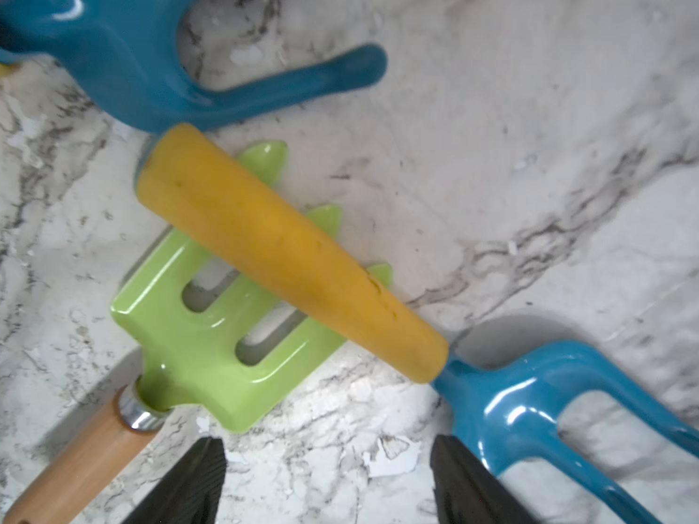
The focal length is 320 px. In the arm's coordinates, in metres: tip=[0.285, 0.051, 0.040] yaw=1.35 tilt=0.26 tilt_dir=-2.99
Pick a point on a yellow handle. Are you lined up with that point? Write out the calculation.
Yellow handle: pixel (195, 186)
Spot straight below the gripper: (327, 393)
Gap right in the image ≈ -0.032 m
Gap up in the image ≈ 0.074 m
Image right, in the arm's axes = (cos(yaw), sin(yaw)) = (cos(1.35), sin(1.35)) = (0.219, 0.976)
Image up, in the arm's axes = (-sin(yaw), cos(yaw)) = (-0.976, 0.219)
Move = gap right × image right + gap up × image up = -0.032 × (0.219, 0.976) + 0.074 × (-0.976, 0.219) = (-0.079, -0.015) m
Target = tip + move = (0.285, 0.051) + (-0.079, -0.015) = (0.206, 0.036) m
Length of the move = √((-0.079)² + (-0.015)²) = 0.080 m
Lined up (within 0.02 m)? 0.080 ≥ 0.02, so no
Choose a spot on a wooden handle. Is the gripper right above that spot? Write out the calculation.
Wooden handle: pixel (108, 444)
Spot straight below the gripper: (327, 393)
Gap right in the image ≈ -0.079 m
Gap up in the image ≈ -0.012 m
Image right, in the arm's axes = (cos(yaw), sin(yaw)) = (cos(1.35), sin(1.35)) = (0.219, 0.976)
Image up, in the arm's axes = (-sin(yaw), cos(yaw)) = (-0.976, 0.219)
Move = gap right × image right + gap up × image up = -0.079 × (0.219, 0.976) + (-0.012) × (-0.976, 0.219) = (-0.006, -0.080) m
Target = tip + move = (0.285, 0.051) + (-0.006, -0.080) = (0.279, -0.029) m
Length of the move = √((-0.006)² + (-0.080)²) = 0.080 m
Lined up (within 0.02 m)? 0.080 ≥ 0.02, so no
